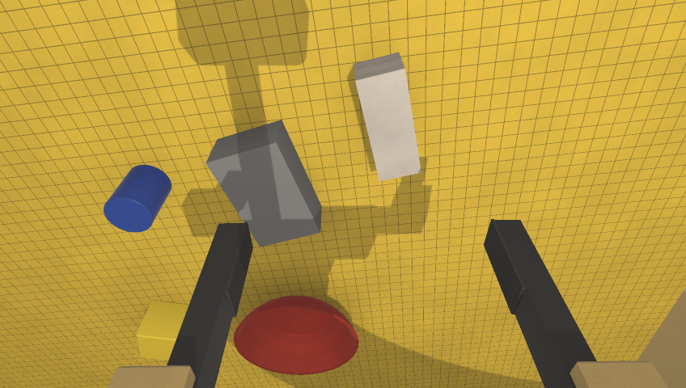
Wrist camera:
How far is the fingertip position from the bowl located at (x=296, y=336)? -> Around 29.9cm, I'd say.
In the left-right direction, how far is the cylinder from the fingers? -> Looks like 15.0cm to the left.
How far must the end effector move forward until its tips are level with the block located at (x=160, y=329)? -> 8.9cm in the pointing direction.
